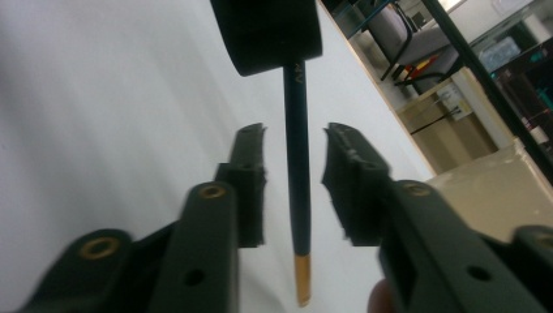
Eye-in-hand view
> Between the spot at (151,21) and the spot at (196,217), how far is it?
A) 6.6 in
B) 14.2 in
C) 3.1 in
A
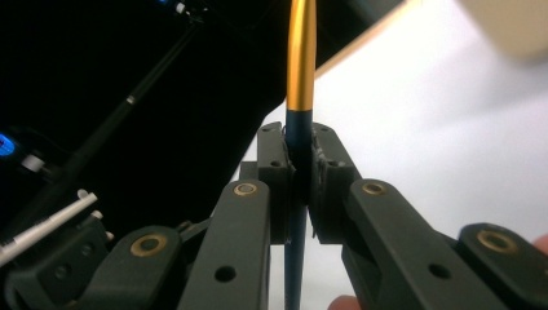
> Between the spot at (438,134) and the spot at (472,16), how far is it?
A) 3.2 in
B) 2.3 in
A
